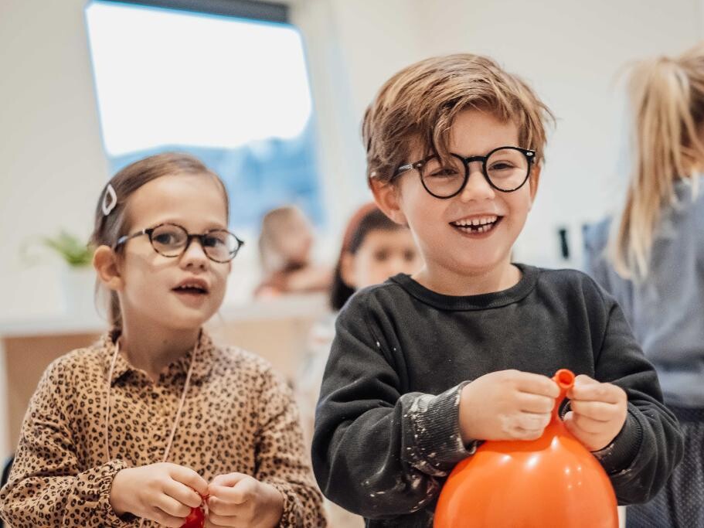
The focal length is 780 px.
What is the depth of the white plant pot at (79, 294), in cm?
279.7
